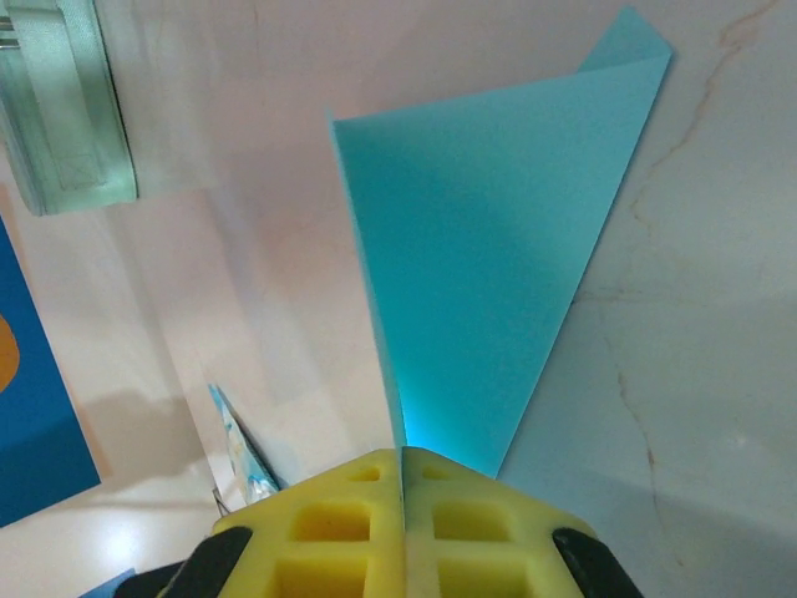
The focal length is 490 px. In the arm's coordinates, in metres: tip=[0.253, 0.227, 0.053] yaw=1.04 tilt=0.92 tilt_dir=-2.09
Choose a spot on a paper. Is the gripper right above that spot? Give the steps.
Paper: at (498, 287)
Where the gripper would land: (545, 391)
Offset right in the picture ≈ -0.015 m
Offset up in the picture ≈ 0.023 m
Picture right, in the arm's axes = (cos(yaw), sin(yaw)) = (cos(1.04), sin(1.04)) = (0.506, 0.862)
Picture up, in the arm's axes = (-sin(yaw), cos(yaw)) = (-0.862, 0.506)
Move = offset right × picture right + offset up × picture up = -0.015 × (0.506, 0.862) + 0.023 × (-0.862, 0.506) = (-0.027, -0.001) m
Target = tip + move = (0.253, 0.227) + (-0.027, -0.001) = (0.226, 0.226) m
Distance to move = √((-0.027)² + (-0.001)²) = 0.027 m
Lined up (within 0.02 m)? 0.027 ≥ 0.02, so no
